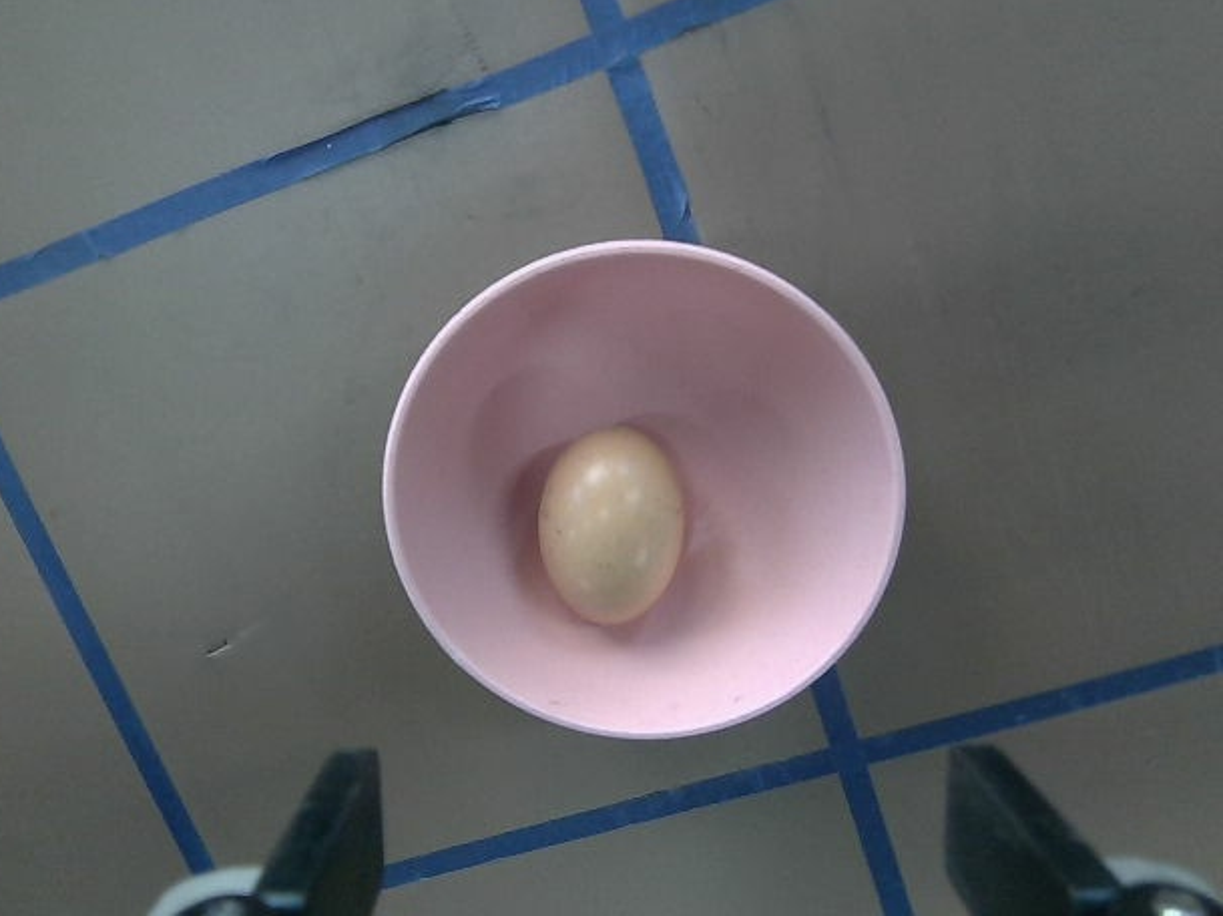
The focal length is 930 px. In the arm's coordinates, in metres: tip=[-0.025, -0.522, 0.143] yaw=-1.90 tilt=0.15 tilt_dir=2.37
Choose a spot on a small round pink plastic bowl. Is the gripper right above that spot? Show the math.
Small round pink plastic bowl: at (681, 342)
Going straight down, the gripper lands at: (653, 552)
Gap right in the image ~ 0.008 m
Gap up in the image ~ 0.057 m
Image right, in the arm's axes = (cos(yaw), sin(yaw)) = (cos(-1.90), sin(-1.90)) = (-0.323, -0.946)
Image up, in the arm's axes = (-sin(yaw), cos(yaw)) = (0.946, -0.323)
Move = gap right * image right + gap up * image up = 0.008 * (-0.323, -0.946) + 0.057 * (0.946, -0.323) = (0.051, -0.026) m
Target = tip + move = (-0.025, -0.522) + (0.051, -0.026) = (0.026, -0.548) m
Length of the move = sqrt(0.051**2 + (-0.026)**2) = 0.057 m
Lined up (within 0.02 m)? 0.057 >= 0.02, so no
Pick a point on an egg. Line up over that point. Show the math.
Egg: at (613, 525)
Going straight down, the gripper lands at: (653, 552)
Gap right in the image ~ -0.011 m
Gap up in the image ~ 0.008 m
Image right, in the arm's axes = (cos(yaw), sin(yaw)) = (cos(-1.90), sin(-1.90)) = (-0.323, -0.946)
Image up, in the arm's axes = (-sin(yaw), cos(yaw)) = (0.946, -0.323)
Move = gap right * image right + gap up * image up = -0.011 * (-0.323, -0.946) + 0.008 * (0.946, -0.323) = (0.011, 0.008) m
Target = tip + move = (-0.025, -0.522) + (0.011, 0.008) = (-0.014, -0.514) m
Length of the move = sqrt(0.011**2 + 0.008**2) = 0.014 m
Lined up to begin with (within 0.02 m)? 0.014 < 0.02, so yes
